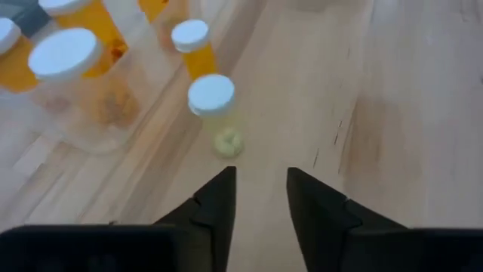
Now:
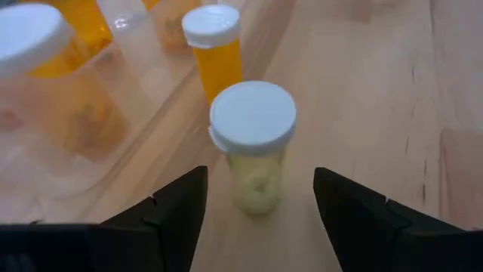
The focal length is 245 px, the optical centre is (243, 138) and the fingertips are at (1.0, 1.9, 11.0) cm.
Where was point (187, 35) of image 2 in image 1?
[175, 44]
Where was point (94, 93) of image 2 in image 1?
[117, 85]
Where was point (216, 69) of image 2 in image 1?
[196, 64]
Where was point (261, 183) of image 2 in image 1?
[229, 137]
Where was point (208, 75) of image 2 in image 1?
[191, 68]
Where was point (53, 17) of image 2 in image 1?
[92, 39]
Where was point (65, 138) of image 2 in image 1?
[99, 116]
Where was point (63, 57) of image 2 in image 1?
[99, 65]
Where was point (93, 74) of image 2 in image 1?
[117, 73]
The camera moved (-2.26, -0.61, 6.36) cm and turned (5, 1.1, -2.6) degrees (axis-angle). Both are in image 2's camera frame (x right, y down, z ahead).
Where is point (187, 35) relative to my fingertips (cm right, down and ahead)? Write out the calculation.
In image 1: (175, 44)
Lens distortion: small
Without the rotation = (175, 44) rotated by (-5, -1.1, 2.6) degrees = (176, 64)
Shift in y = 64 - 35 = 29 px
Pixels from centre = 64 - 138 = -74 px
Depth = (focal length · move down - pixels from centre · move ahead) / shift = (245 · (-0.61) - (-74) · 6.36) / 29 = (-149.45 - (-470.64)) / 29 = 321.19 / 29 = 11.1 cm
Right of the camera = (x - centre x) · depth / focal length = (187 - 243) · 11.1 / 245 = -2.5 cm
Down from the camera = (y - centre y) · depth / focal length = (35 - 138) · 11.1 / 245 = -4.7 cm
Offset = (right, down, depth) - fingertips = (-2.5, -4.7, 11.1) - (1.0, 1.9, 11.0) = (-3.5, -6.6, 0.1) cm
Between the fingers? no
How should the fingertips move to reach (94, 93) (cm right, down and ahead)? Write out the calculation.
In image 1: (117, 85)
Lens distortion: small
Without the rotation = (117, 85) rotated by (-5, -1.1, 2.6) degrees = (115, 101)
Shift in x = 115 - 94 = 21 px
Pixels from centre = 115 - 243 = -128 px
Depth = (focal length · move right - pixels from centre · move ahead) / shift = (245 · (-2.26) - (-128) · 6.36) / 21 = (-553.7 - (-814.08)) / 21 = 260.38 / 21 = 12.4 cm
Right of the camera = (x - centre x) · depth / focal length = (94 - 243) · 12.4 / 245 = -7.5 cm
Down from the camera = (y - centre y) · depth / focal length = (93 - 138) · 12.4 / 245 = -2.3 cm
Offset = (right, down, depth) - fingertips = (-7.5, -2.3, 12.4) - (1.0, 1.9, 11.0) = (-8.5, -4.2, 1.4) cm
Between the fingers? no
